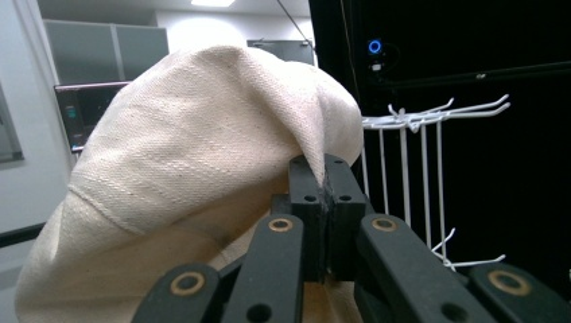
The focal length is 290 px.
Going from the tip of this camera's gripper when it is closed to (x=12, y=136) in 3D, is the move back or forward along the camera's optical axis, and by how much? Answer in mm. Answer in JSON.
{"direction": "forward", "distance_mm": 1035}

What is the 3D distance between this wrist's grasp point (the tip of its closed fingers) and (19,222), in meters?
1.527

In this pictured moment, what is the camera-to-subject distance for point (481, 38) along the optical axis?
1204 mm

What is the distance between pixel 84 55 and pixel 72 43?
0.099 metres

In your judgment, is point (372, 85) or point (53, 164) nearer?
point (53, 164)

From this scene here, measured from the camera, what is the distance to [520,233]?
46.48 inches

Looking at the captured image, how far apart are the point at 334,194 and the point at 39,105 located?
1539mm

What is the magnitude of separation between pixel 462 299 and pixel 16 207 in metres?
1.573

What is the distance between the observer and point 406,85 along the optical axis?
151.5cm

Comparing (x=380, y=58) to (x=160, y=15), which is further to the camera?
(x=160, y=15)

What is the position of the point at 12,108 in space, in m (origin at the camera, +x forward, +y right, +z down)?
(1.154, -1.085, -0.212)

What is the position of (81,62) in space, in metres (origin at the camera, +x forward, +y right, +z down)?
(2.039, -1.437, -0.698)

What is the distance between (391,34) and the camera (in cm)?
155.5

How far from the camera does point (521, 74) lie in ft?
3.585

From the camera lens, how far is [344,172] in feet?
0.322

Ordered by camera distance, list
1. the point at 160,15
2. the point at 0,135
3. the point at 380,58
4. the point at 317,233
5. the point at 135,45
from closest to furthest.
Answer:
the point at 317,233 → the point at 0,135 → the point at 380,58 → the point at 135,45 → the point at 160,15

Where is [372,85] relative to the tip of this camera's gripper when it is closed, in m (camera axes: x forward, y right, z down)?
(1.577, 0.492, -0.449)

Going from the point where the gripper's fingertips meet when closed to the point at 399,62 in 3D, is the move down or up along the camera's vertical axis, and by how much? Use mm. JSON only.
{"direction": "up", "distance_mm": 534}

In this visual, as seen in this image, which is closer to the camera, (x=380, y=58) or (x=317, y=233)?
(x=317, y=233)

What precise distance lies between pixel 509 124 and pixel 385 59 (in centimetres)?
70.3

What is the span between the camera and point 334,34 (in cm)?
165.6

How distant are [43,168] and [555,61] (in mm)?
2005

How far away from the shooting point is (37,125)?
1.196m

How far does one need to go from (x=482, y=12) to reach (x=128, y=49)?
2.219 metres

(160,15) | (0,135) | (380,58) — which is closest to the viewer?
(0,135)

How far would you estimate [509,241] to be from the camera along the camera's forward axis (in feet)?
3.987

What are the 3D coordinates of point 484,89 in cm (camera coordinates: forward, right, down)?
(121.6, 83.2, -30.3)
